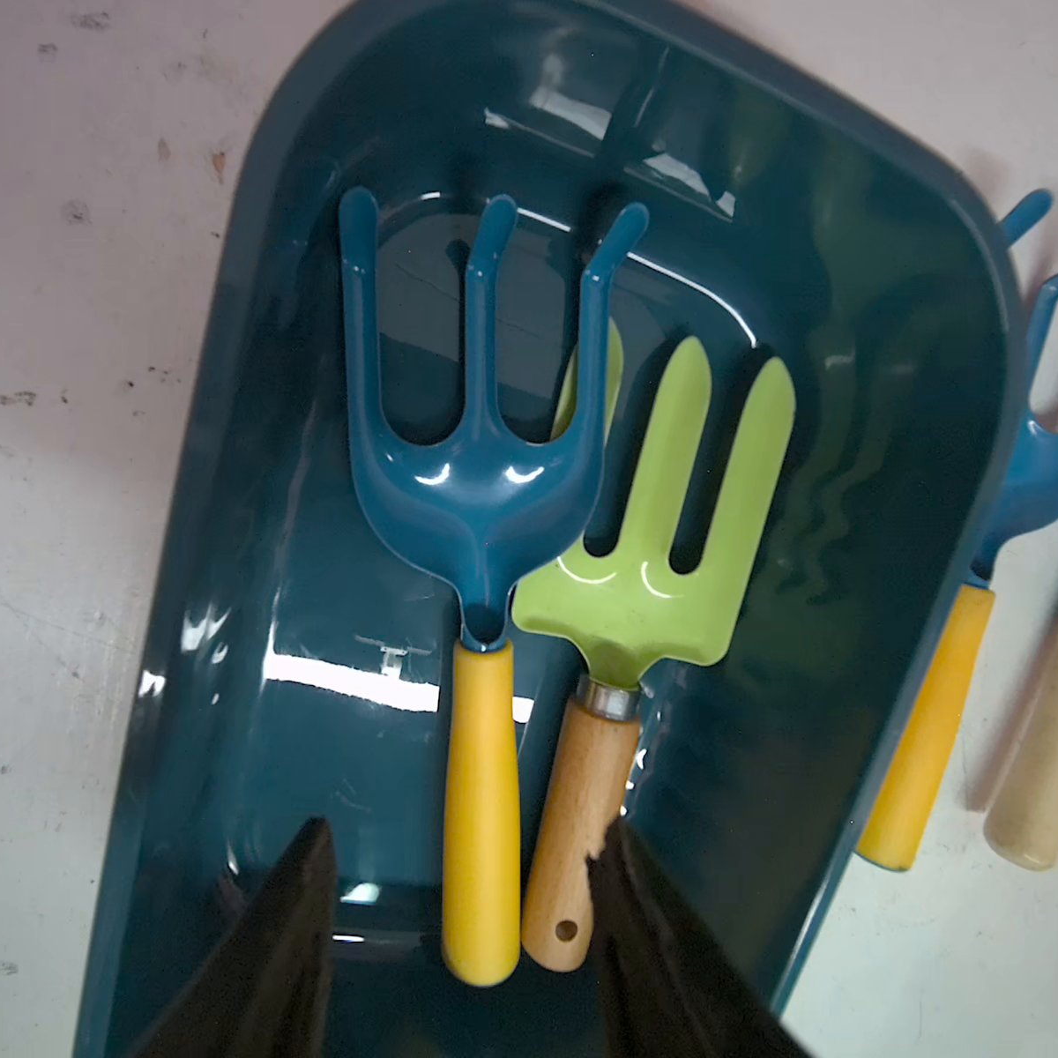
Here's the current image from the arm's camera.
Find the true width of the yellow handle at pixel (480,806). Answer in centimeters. 2.3
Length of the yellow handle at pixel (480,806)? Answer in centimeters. 9.7
